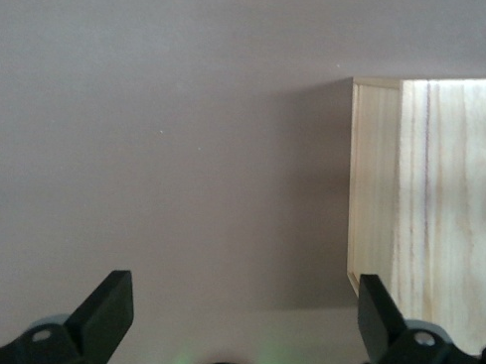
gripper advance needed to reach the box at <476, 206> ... 27.7 cm
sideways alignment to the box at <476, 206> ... 24.8 cm right
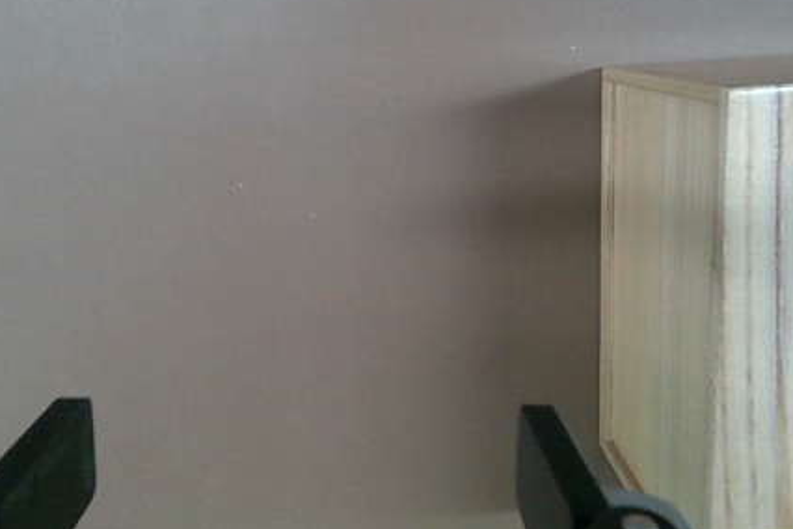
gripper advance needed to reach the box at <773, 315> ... 24.9 cm
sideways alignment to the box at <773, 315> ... 25.5 cm right
